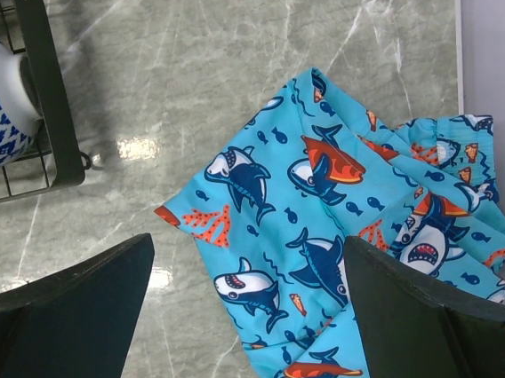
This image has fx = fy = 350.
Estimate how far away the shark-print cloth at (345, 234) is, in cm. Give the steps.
True span ~ 28.5 cm
Edge pixels: (238, 331), (478, 116)
Span in the image = sqrt((478 - 238)**2 + (331 - 116)**2) = 322 px
Depth = focal length * true span / span in the image = 350 * 28.5 / 322 = 31.0 cm
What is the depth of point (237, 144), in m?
0.320
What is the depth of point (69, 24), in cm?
32.5
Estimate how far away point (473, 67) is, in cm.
34.5
